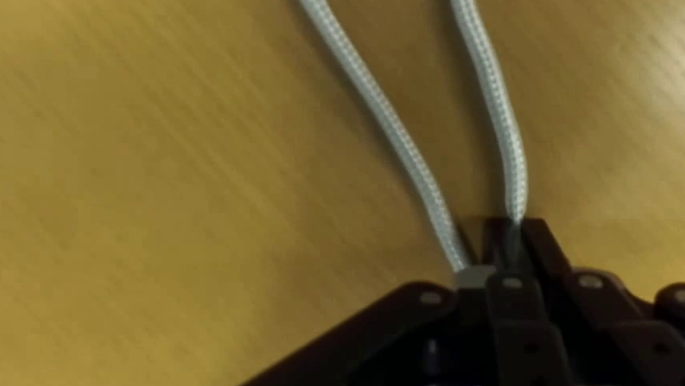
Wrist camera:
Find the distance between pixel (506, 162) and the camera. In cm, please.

16.2 cm

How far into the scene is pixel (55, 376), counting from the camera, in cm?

21.0 cm

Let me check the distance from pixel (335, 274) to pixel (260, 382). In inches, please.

3.4 in

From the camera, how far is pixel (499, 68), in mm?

162 mm

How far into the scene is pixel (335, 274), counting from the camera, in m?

0.183 m

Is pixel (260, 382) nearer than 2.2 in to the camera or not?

no

